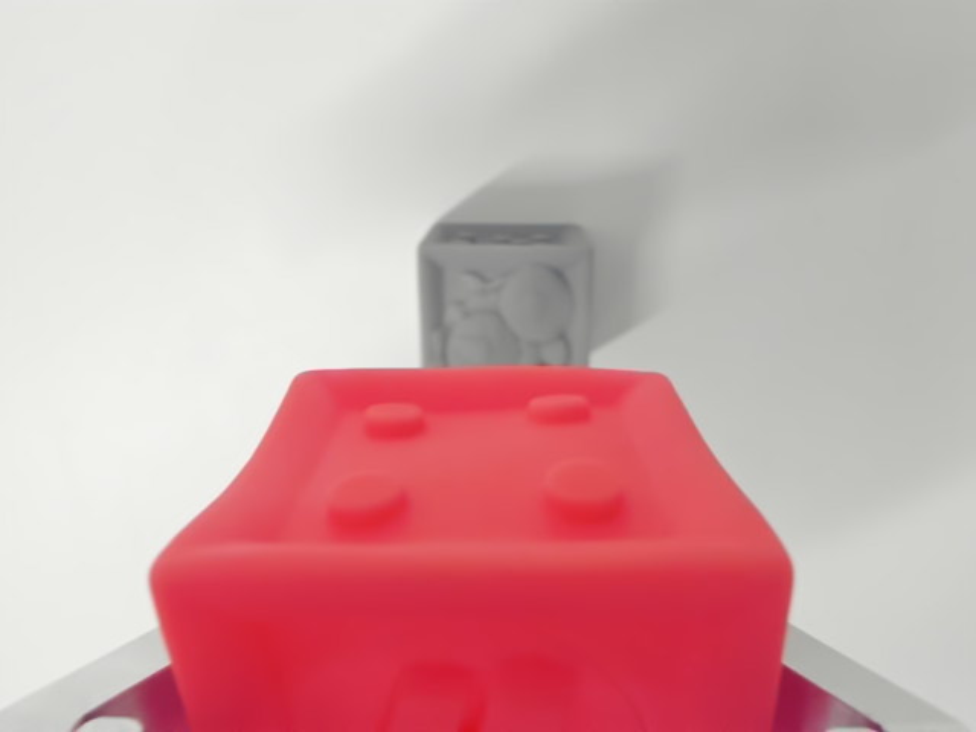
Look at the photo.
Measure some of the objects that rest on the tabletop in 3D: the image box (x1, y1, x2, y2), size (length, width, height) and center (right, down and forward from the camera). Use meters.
- gray block: [419, 223, 593, 366]; [0.052, 0.040, 0.051]; [0.006, -0.027, 0.263] m

